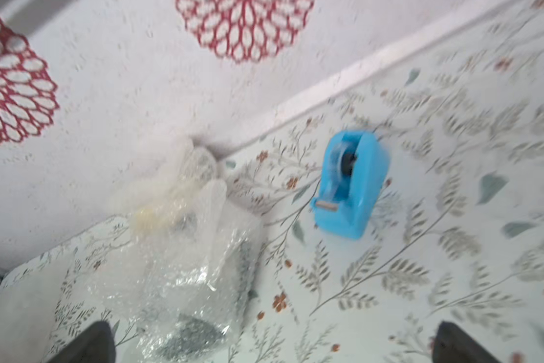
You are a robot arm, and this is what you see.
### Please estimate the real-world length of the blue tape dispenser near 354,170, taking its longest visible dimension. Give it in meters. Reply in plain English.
It comes to about 0.102 meters.

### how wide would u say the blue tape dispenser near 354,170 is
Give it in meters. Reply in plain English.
Somewhere near 0.061 meters.

